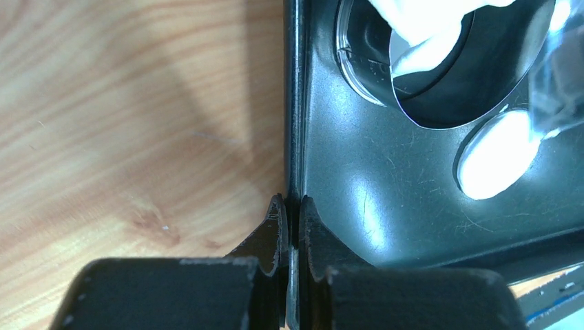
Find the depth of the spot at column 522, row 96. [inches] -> 6.5 inches
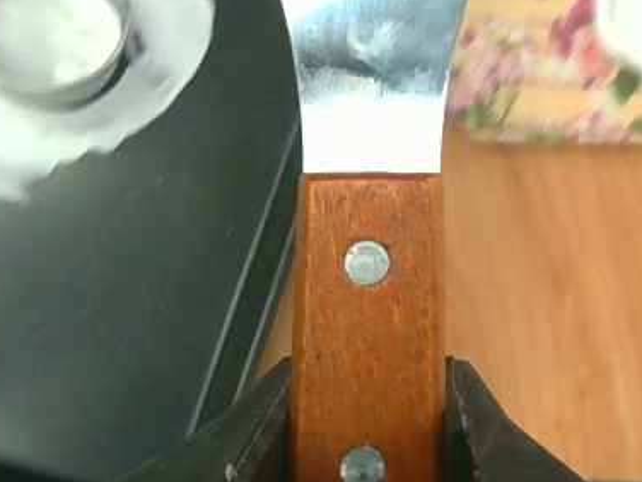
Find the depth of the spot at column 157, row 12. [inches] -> 14.2 inches
